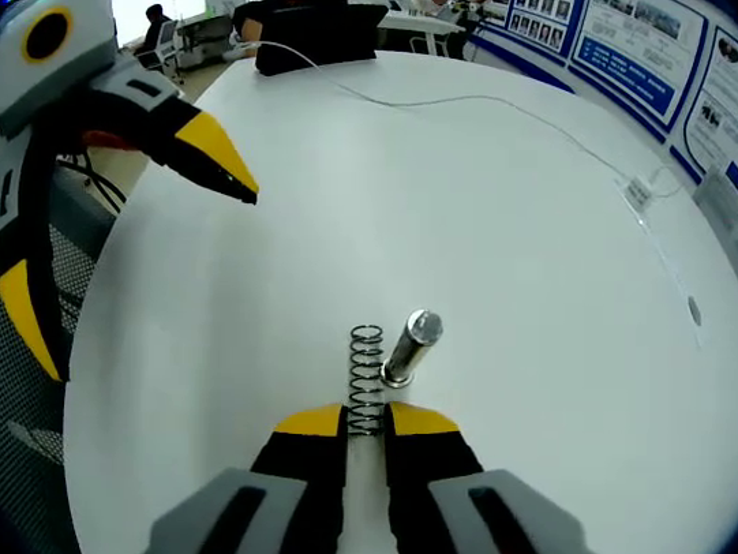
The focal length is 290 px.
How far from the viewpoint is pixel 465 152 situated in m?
0.253

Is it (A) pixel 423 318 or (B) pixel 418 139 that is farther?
(B) pixel 418 139

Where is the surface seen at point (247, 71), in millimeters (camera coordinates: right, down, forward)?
(-223, -375, 393)

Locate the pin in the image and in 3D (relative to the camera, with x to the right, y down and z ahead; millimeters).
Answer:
[411, 344], at (13, 21, 89)

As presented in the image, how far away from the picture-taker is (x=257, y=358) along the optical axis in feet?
0.436

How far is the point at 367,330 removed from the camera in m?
0.146

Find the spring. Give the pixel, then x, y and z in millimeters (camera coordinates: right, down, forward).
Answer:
[367,375], at (-1, 47, 131)

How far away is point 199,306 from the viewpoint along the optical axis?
0.475ft

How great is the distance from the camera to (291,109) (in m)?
0.284

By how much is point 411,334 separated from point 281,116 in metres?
0.292

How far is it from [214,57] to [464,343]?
15.043ft

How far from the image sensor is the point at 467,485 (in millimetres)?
52

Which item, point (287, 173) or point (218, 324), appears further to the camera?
point (287, 173)

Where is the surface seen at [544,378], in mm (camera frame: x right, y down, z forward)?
(100, 59, 135)

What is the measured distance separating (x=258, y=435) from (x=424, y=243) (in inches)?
5.79

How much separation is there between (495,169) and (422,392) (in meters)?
0.215

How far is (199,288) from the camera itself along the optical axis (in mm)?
151

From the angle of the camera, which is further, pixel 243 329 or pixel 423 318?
pixel 243 329

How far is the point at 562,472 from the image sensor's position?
103mm
